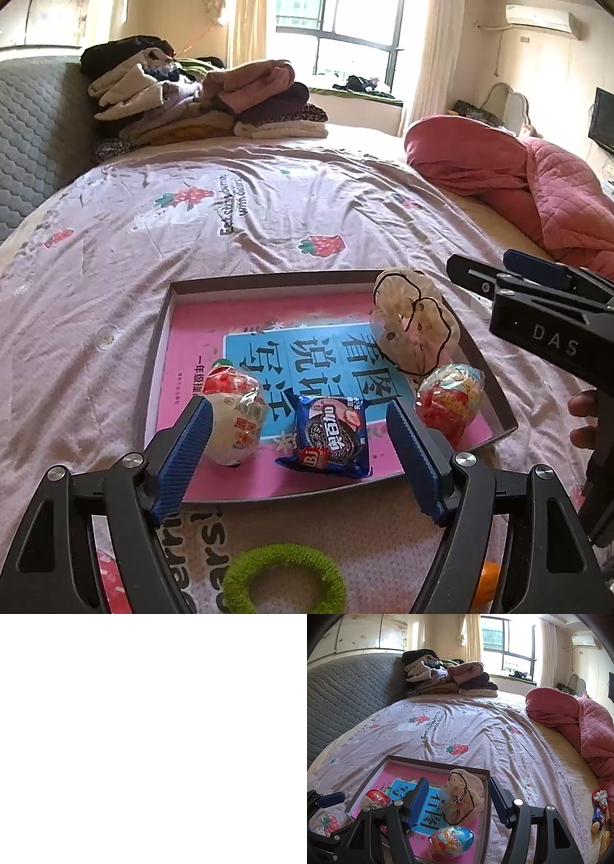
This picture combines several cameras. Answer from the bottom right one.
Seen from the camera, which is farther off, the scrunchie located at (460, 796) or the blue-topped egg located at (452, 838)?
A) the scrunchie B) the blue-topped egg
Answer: A
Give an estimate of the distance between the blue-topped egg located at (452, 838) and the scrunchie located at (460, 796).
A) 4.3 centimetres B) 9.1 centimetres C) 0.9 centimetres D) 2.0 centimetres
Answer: B
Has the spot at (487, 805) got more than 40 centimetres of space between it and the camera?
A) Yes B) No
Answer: B
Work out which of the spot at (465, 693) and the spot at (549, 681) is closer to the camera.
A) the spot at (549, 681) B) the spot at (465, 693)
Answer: B
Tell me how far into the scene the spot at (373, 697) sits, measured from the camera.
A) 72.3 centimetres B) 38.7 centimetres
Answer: A
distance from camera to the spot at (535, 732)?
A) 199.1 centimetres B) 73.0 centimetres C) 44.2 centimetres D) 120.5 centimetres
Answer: C
